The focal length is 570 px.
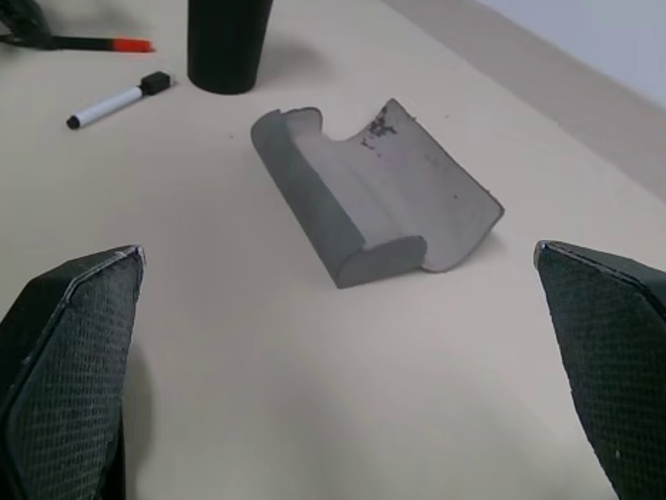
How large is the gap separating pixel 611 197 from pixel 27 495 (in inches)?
20.15

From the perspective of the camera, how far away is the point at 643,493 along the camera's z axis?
76mm

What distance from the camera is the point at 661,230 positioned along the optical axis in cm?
46.6

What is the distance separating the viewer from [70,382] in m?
0.07

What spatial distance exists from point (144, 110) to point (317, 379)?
10.59 inches

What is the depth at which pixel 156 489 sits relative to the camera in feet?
0.71

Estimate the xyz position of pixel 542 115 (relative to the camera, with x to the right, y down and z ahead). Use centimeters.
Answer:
(22.0, -14.3, 60.9)

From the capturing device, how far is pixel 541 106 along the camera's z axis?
633 mm

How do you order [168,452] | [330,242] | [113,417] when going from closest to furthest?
[113,417]
[168,452]
[330,242]

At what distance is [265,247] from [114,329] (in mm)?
254

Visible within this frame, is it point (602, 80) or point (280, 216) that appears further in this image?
point (602, 80)

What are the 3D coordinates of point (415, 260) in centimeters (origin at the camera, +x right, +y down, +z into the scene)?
(4.9, 0.6, 34.4)

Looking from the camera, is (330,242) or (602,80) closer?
(330,242)

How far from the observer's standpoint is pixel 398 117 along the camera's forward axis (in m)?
0.43

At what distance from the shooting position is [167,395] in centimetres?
25.0

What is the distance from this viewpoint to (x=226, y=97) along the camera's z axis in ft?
1.54

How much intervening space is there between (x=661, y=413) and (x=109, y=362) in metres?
0.07

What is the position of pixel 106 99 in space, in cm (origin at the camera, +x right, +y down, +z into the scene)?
(-17.3, -11.5, 41.2)

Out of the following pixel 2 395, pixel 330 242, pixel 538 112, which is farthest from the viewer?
pixel 538 112

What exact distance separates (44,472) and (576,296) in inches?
3.12

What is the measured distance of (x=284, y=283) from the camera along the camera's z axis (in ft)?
1.05

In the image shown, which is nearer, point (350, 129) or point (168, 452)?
point (168, 452)

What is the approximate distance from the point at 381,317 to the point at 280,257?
6.9 centimetres
